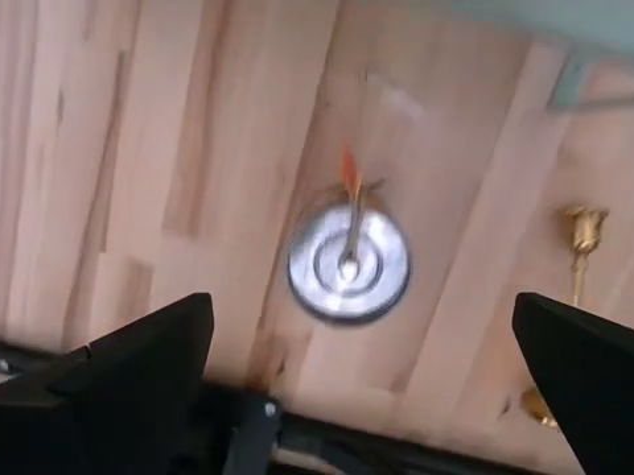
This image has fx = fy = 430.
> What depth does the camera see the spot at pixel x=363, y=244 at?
~32.1 cm
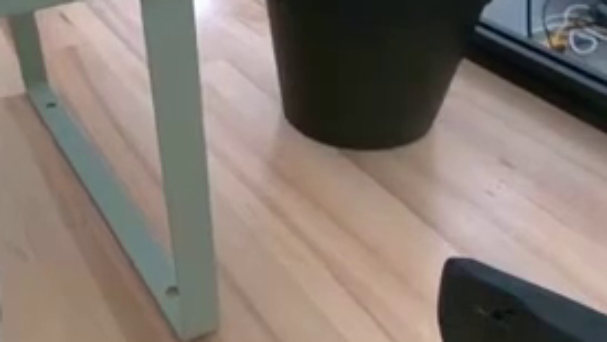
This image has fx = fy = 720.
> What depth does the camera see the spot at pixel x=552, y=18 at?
~288.8 cm
